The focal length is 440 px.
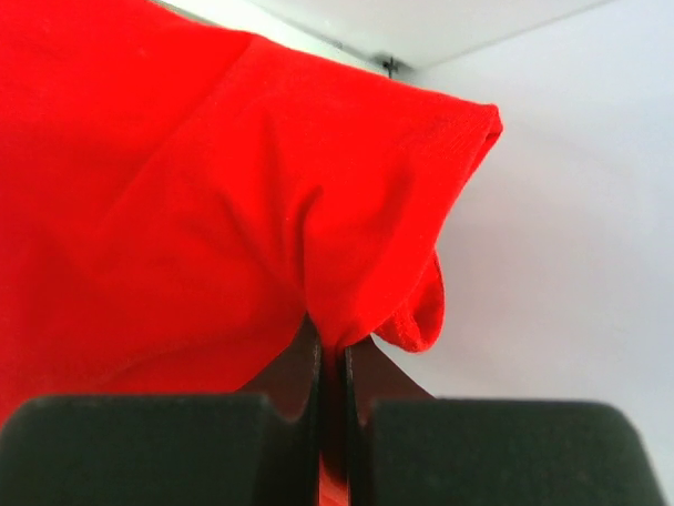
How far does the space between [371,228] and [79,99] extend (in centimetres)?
15.3

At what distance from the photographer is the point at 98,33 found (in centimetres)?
19.8

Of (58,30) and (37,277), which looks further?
(58,30)

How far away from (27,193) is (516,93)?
0.937 ft

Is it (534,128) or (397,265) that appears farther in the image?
(534,128)

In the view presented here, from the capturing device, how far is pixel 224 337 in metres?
0.154

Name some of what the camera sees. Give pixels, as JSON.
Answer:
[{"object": "red t-shirt", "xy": [184, 190]}]

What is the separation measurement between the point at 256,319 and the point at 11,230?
0.358ft

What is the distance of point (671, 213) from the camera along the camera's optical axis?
0.713 feet

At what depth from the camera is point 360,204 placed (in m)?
0.123

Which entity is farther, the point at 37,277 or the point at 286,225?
the point at 37,277

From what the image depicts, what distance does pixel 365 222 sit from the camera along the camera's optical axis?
12.0 centimetres

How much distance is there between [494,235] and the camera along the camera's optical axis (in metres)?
0.295

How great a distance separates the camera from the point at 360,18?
303mm

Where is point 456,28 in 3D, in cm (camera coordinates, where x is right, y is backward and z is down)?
(8.2, -29.9, -15.4)

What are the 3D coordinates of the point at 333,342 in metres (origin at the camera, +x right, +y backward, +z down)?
(-0.001, -0.107, 0.022)

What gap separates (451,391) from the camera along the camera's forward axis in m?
0.308

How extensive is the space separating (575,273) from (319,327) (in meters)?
0.199
